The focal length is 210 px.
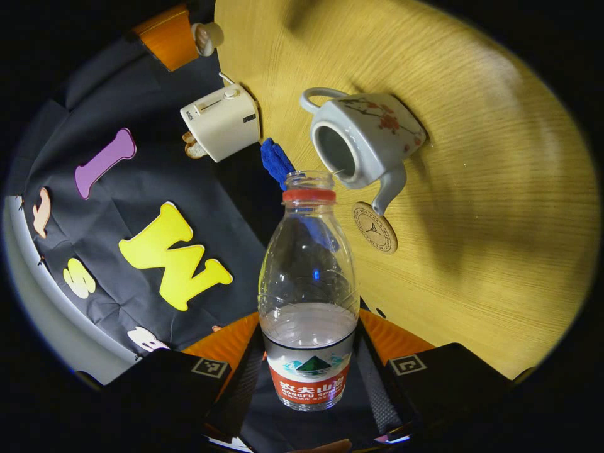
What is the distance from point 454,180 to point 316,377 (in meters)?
0.18

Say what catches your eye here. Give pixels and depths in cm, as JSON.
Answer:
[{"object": "bottle", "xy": [308, 296], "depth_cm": 8.9}, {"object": "teapot", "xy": [363, 146], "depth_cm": 10.0}, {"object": "table", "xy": [475, 189], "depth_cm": 10.2}]

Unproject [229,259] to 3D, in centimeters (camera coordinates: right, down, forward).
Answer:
(-22.5, 11.5, 58.1)

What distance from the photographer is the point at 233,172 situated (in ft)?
1.79

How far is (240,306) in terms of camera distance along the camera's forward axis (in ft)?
2.02

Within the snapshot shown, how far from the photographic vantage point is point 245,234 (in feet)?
1.89

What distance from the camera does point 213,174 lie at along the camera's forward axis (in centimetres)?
53.1

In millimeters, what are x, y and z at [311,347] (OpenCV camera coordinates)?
(4, 69, 83)

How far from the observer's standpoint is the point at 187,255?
1.801ft

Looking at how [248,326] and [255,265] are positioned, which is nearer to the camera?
[248,326]

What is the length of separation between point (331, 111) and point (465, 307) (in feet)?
0.91

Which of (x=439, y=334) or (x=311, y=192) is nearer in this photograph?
(x=311, y=192)

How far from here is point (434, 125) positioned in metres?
0.10

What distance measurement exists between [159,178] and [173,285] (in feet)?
1.31

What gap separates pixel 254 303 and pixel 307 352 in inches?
23.89

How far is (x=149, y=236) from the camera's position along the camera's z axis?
0.51 meters

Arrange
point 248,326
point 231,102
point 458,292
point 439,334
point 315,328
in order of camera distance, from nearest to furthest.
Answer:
1. point 315,328
2. point 248,326
3. point 458,292
4. point 439,334
5. point 231,102

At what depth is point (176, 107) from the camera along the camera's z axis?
42.7 cm
